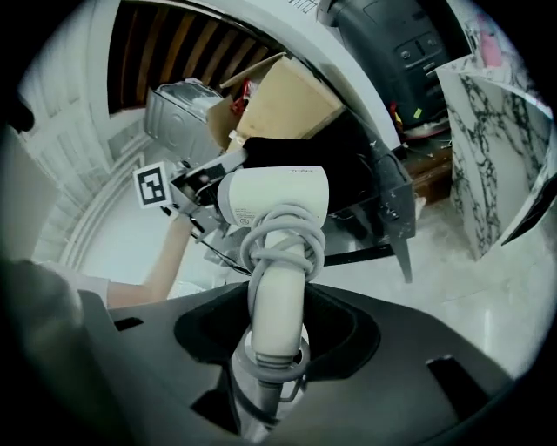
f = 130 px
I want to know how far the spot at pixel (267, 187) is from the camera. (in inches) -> Approximately 4.6 in
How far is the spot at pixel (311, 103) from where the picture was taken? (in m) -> Approximately 0.399 m
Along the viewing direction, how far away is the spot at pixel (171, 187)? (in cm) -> Approximately 15.5 cm
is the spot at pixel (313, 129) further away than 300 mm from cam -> Yep
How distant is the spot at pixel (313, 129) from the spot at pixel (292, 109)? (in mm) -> Approximately 119 mm
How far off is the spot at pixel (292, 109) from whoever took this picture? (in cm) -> Approximately 43.1 cm
